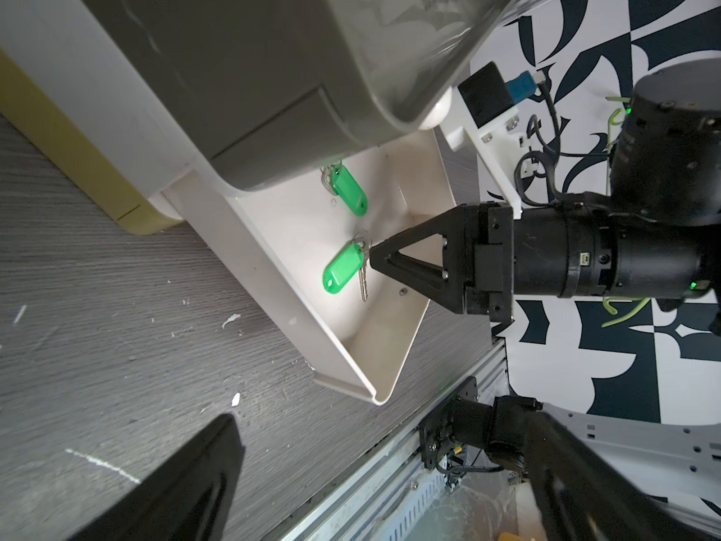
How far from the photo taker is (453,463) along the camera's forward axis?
498 millimetres

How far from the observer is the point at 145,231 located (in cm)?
19.5

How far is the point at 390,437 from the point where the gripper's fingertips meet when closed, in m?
0.35

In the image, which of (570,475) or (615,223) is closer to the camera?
(570,475)

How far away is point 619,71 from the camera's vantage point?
1.838 feet

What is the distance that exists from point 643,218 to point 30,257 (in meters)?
0.33

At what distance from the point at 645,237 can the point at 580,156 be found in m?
0.59

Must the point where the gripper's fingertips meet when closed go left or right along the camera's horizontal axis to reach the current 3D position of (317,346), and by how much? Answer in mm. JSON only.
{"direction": "left", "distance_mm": 32}

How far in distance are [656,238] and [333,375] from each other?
20.8 cm

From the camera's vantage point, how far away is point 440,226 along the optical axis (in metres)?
0.20

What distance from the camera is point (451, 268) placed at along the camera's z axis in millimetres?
196

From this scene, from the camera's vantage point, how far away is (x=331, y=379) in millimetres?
218

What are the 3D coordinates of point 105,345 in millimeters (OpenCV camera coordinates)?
(-157, 43, 197)

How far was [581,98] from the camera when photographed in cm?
60.6

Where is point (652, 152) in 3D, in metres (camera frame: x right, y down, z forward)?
(0.136, -0.051, 0.130)

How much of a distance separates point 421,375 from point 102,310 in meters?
0.39

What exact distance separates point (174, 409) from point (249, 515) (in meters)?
0.11

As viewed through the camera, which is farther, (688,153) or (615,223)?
(615,223)

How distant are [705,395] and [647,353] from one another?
0.325ft

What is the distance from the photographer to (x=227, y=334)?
0.824ft

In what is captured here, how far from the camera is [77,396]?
18.8 cm

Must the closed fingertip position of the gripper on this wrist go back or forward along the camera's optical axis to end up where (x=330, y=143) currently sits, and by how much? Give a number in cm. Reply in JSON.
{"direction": "back", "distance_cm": 2.2}

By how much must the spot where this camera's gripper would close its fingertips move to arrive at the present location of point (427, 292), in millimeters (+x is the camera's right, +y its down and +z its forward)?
(41, -33, 111)

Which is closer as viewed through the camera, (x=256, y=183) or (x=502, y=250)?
(x=256, y=183)

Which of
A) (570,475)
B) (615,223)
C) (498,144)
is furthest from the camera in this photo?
(498,144)

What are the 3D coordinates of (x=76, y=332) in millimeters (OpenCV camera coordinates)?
(-166, 34, 188)

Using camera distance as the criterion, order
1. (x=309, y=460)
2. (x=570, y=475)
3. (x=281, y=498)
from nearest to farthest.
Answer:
(x=570, y=475) < (x=281, y=498) < (x=309, y=460)
